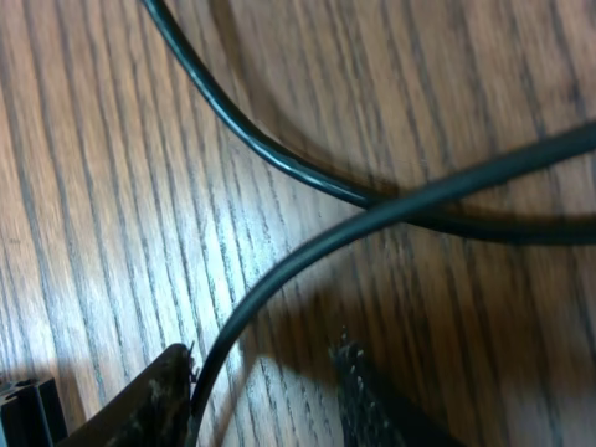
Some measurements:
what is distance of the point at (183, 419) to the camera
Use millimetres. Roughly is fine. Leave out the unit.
87
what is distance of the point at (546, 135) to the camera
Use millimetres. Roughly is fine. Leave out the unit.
83
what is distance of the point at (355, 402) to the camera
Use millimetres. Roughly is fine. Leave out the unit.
78
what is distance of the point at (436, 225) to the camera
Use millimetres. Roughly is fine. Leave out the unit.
88
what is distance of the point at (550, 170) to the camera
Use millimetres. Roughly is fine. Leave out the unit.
83
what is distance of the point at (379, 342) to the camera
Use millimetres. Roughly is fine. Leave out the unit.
96
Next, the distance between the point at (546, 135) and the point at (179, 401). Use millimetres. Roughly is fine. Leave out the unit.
92
